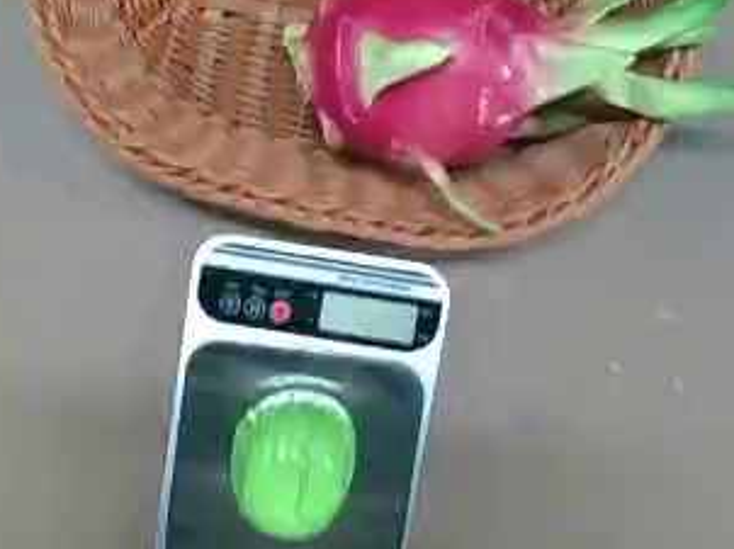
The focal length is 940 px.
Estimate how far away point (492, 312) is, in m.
0.555
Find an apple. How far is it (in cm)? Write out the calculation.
Location: (292, 457)
Edge pixels: (292, 392), (292, 540)
Apparent size = 540 - 392 = 148 px
Physical size: about 7.7 cm
Depth = focal length * physical size / apparent size = 940 * 7.7 / 148 = 48.9 cm
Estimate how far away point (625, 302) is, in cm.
55.3
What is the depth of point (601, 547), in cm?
57.4
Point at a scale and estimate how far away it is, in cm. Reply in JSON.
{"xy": [319, 309], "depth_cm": 53.9}
